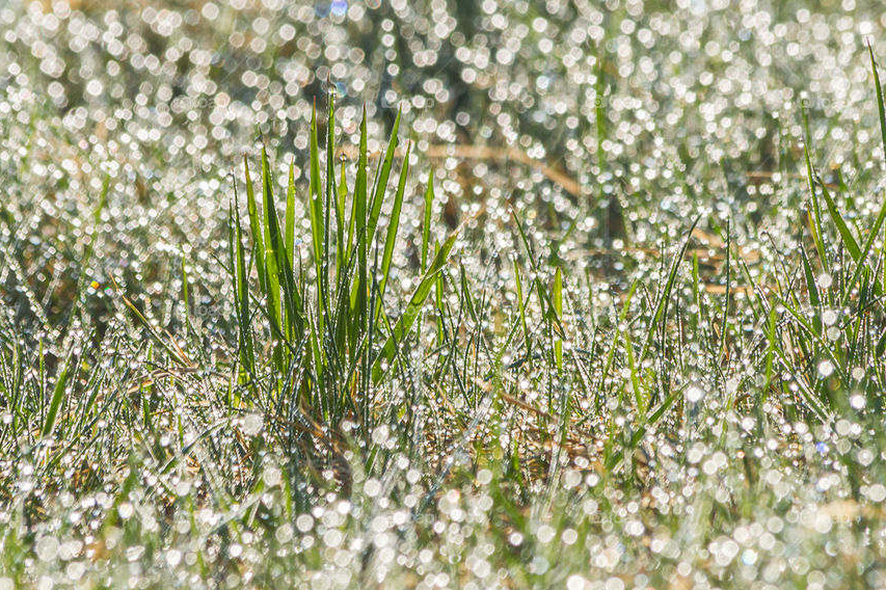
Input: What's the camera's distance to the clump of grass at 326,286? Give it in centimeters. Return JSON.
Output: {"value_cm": 54.4}
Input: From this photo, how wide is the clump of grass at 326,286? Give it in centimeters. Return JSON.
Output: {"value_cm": 7.4}
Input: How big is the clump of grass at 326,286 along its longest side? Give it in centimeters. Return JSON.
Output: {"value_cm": 12.0}
